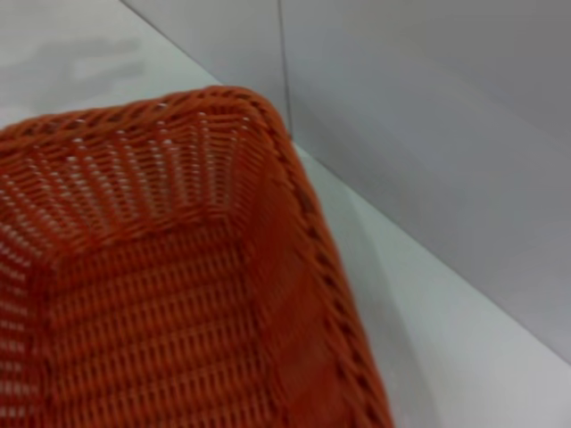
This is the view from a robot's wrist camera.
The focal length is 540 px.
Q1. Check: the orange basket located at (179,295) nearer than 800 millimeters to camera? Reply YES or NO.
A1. YES.

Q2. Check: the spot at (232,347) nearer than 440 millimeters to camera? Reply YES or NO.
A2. YES.

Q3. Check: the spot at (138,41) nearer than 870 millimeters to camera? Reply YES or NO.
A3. YES.

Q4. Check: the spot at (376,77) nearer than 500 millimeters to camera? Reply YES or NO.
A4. YES.

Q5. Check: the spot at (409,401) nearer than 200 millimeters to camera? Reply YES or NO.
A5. NO.

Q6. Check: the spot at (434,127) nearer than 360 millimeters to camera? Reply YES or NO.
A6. YES.

